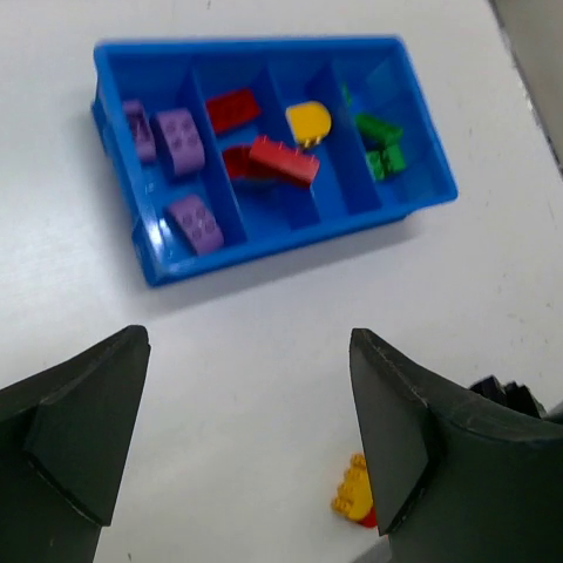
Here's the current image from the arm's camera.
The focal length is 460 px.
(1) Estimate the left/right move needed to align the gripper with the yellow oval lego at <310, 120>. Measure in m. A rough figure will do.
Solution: Should be 0.05 metres right.
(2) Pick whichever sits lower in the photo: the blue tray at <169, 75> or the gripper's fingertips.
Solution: In the photo, the gripper's fingertips appear lower than the blue tray at <169, 75>.
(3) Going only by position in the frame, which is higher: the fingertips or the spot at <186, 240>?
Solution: In the frame, the spot at <186, 240> appears higher than the fingertips.
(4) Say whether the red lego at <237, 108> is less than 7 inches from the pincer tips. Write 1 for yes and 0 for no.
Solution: 0
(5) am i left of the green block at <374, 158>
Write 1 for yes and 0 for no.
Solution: 1
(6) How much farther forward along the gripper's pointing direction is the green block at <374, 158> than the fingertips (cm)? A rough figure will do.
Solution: 37 centimetres from the fingertips.
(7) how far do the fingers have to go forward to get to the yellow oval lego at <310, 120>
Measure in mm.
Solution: Roughly 375 millimetres.
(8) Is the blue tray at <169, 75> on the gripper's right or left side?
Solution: Left, judging by the image.
